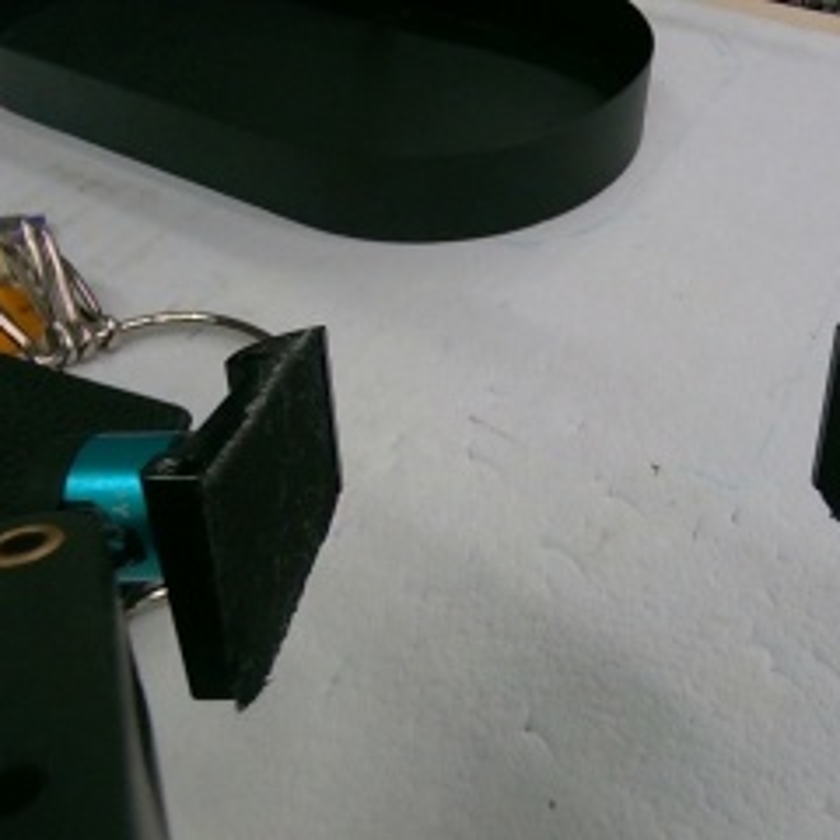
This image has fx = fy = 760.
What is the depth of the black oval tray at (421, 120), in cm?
27.6
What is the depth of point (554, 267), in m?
0.224
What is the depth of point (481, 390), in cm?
19.2
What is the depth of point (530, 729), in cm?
13.7
